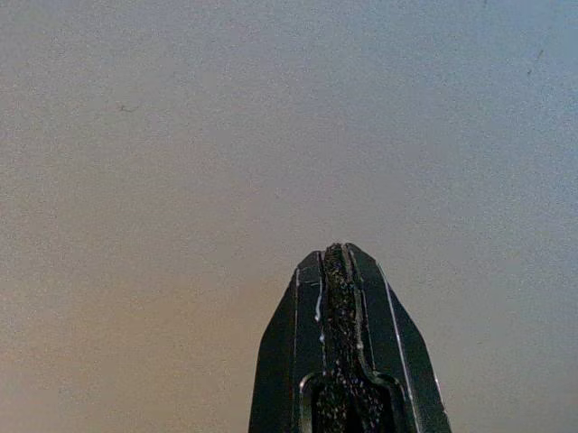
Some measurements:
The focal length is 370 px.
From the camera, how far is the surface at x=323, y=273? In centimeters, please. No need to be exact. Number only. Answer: 9
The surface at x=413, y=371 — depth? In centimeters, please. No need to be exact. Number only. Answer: 6
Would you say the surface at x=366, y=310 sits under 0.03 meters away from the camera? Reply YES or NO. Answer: NO
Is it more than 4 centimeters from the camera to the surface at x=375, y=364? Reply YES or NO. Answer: YES
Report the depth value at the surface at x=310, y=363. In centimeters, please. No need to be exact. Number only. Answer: 7
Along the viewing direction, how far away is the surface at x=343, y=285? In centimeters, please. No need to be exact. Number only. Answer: 8
